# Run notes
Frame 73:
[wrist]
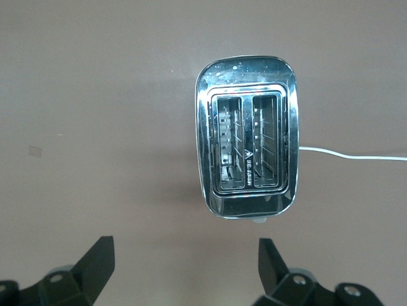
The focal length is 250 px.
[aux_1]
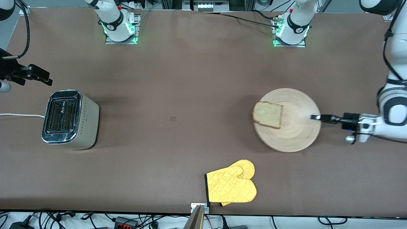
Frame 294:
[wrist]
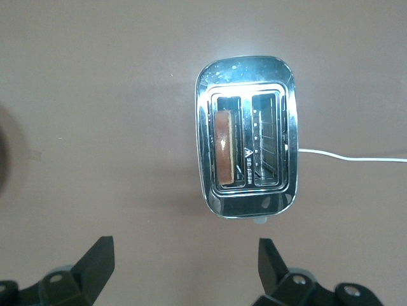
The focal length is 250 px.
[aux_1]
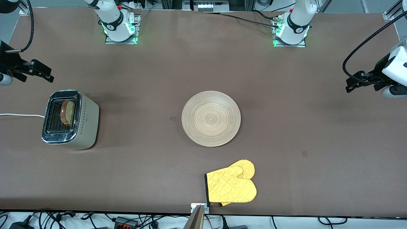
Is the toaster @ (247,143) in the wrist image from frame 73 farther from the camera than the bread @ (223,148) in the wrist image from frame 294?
Yep

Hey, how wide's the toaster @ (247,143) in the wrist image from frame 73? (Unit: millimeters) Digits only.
155

